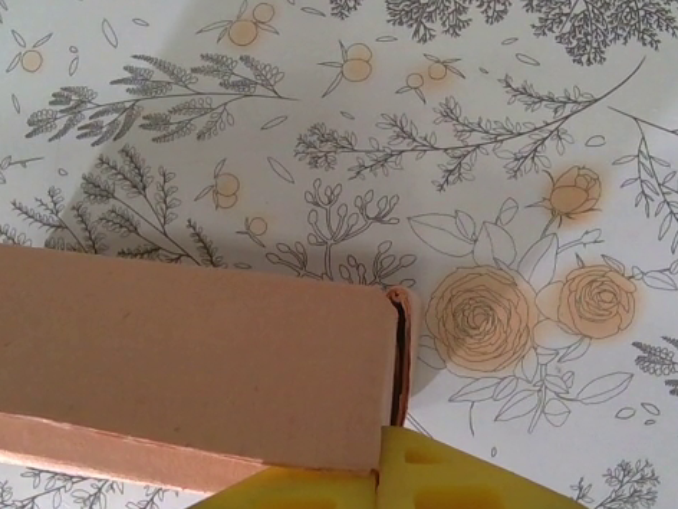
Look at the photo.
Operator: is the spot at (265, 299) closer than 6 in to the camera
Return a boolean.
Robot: True
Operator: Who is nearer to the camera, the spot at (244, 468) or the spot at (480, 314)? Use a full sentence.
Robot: In the comparison between the spot at (244, 468) and the spot at (480, 314), the closer to the camera is the spot at (244, 468).
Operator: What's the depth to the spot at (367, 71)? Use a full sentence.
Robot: The estimated depth of the spot at (367, 71) from the camera is 8.3 in.
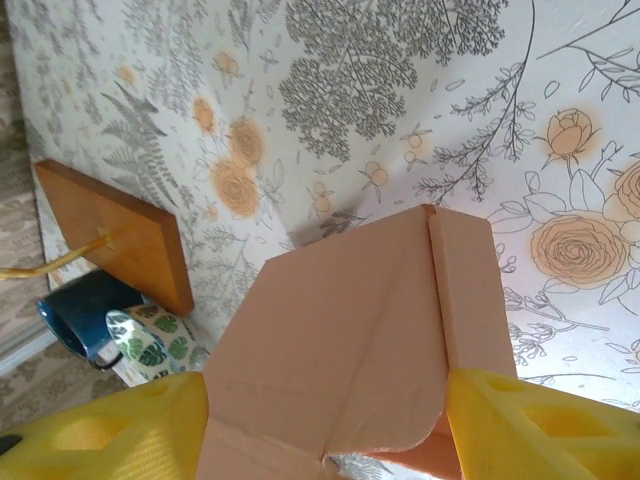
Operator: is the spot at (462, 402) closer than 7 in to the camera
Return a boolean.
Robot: True
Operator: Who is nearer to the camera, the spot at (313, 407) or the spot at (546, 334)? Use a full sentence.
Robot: In the comparison between the spot at (313, 407) and the spot at (546, 334), the closer to the camera is the spot at (313, 407).
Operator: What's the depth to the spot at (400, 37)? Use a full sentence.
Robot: The estimated depth of the spot at (400, 37) from the camera is 7.0 in.
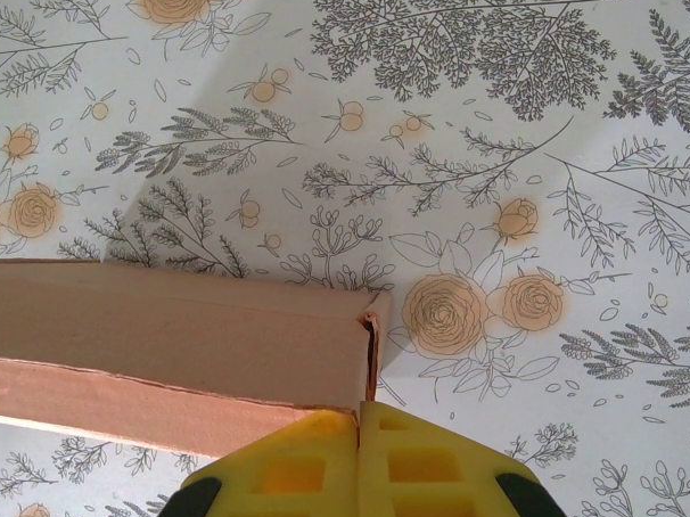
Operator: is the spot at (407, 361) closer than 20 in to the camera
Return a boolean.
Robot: True
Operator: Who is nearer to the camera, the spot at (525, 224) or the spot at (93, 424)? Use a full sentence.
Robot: In the comparison between the spot at (525, 224) and the spot at (93, 424), the closer to the camera is the spot at (93, 424).
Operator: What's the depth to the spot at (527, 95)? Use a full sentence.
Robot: The estimated depth of the spot at (527, 95) from the camera is 8.2 in.
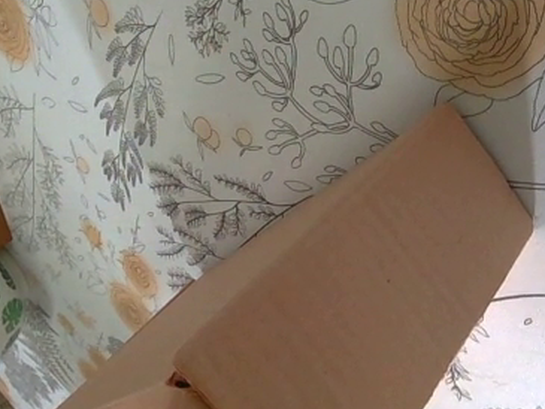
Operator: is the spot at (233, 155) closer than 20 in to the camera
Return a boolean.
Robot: True
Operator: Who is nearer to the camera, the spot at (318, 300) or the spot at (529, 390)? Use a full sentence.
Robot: In the comparison between the spot at (318, 300) and the spot at (529, 390), the closer to the camera is the spot at (318, 300).
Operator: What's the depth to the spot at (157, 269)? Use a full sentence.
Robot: The estimated depth of the spot at (157, 269) from the camera is 11.6 in.
